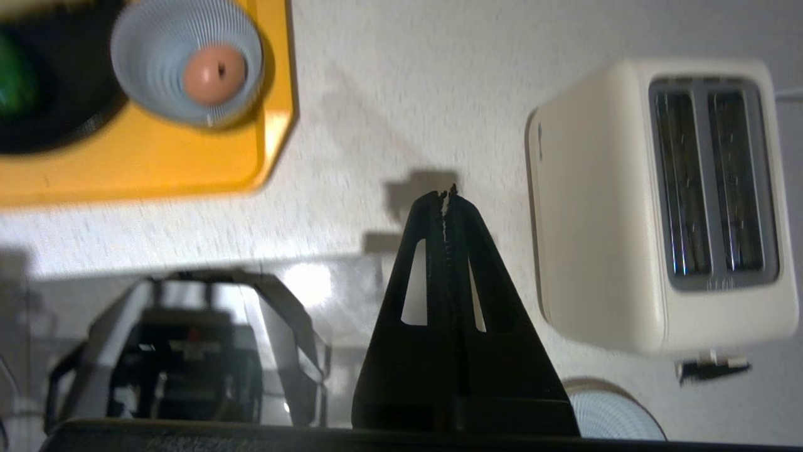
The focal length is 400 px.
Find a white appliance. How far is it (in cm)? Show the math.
Position in the image: (667, 272)
Endpoints: (641, 60), (675, 354)
Span in pixels = sqrt((675 - 641)^2 + (354 - 60)^2) = 296 px
Actual span: about 20.1 cm
Distance = focal length * actual span / span in pixels = 400 * 20.1 / 296 = 27.2 cm
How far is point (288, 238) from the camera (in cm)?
38.3
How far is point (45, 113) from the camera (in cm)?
34.1
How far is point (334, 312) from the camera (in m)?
0.392
